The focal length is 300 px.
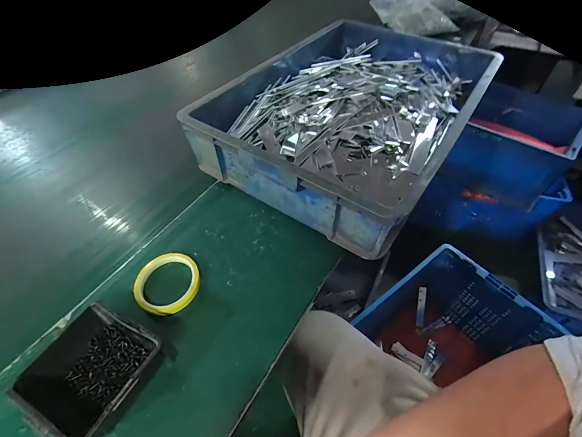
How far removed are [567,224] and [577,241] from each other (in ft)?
0.319

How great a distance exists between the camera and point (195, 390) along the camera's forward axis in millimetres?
370

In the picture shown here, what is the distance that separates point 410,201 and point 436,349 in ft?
3.394

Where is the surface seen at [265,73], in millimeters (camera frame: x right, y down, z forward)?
(-55, -318, 664)

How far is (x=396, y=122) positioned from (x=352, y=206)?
289 mm

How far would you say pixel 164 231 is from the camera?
20.80 inches

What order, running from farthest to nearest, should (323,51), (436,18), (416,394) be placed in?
1. (436,18)
2. (323,51)
3. (416,394)

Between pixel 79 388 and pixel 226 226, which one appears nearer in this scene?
pixel 79 388

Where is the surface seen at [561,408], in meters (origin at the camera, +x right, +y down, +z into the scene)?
(0.239, 0.167, 0.268)

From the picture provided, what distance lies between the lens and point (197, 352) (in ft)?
1.303

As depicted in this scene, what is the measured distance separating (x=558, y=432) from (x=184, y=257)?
0.471m

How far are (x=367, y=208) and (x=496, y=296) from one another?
812mm

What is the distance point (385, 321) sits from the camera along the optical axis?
1.292 m

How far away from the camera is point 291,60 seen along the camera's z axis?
73.7 cm

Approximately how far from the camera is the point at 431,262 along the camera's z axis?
1.076 metres

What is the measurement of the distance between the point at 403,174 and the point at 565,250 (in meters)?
1.222

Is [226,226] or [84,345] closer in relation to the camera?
[84,345]

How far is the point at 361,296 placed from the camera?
1269 millimetres

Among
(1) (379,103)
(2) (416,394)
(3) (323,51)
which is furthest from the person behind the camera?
(3) (323,51)

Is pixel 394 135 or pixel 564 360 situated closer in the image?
pixel 564 360

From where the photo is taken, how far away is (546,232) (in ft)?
4.426

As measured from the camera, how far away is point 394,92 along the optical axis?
0.664 m

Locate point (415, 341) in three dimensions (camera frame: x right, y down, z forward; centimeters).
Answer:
(50.5, 50.1, 123.3)
